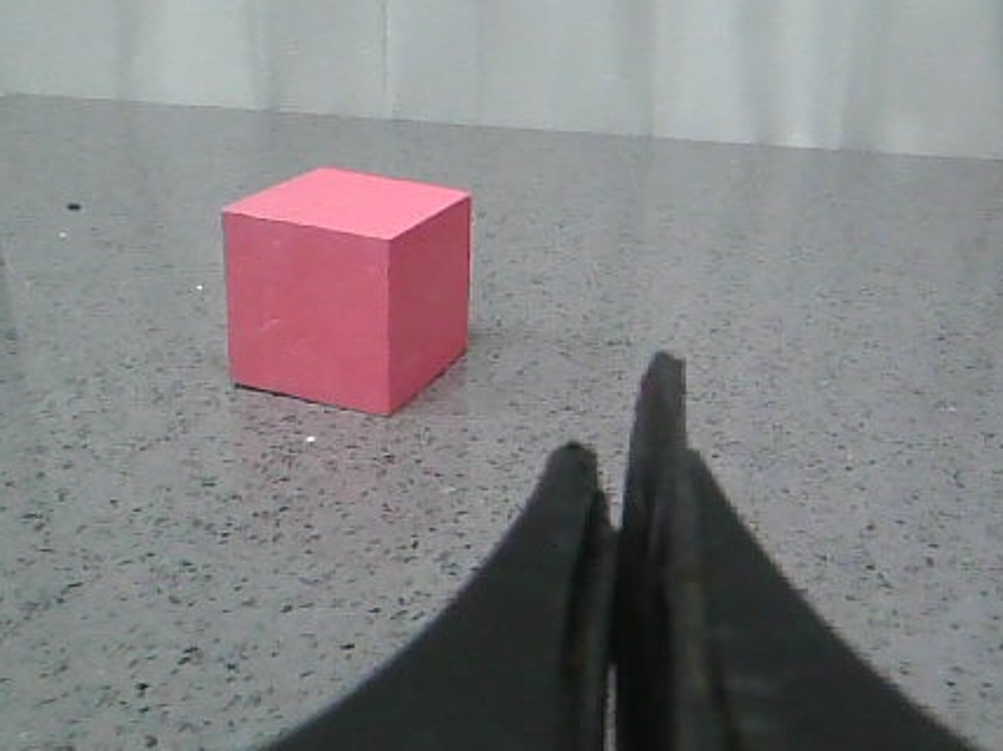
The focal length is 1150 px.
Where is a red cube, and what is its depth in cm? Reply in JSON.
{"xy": [346, 287], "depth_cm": 35.8}
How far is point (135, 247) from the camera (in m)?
0.51
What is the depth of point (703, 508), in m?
0.10
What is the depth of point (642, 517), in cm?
11.1
